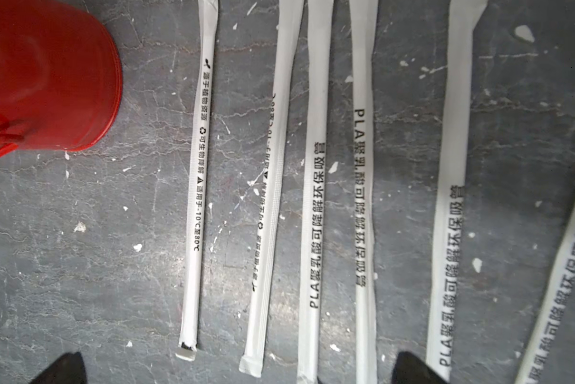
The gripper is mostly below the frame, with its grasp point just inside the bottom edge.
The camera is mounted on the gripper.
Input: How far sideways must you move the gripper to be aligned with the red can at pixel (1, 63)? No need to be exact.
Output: Maybe 11 cm left.
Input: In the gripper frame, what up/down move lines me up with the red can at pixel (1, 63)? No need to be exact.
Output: Go 7 cm up.
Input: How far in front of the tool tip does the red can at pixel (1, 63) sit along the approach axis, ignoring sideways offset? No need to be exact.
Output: Looks like 9 cm.
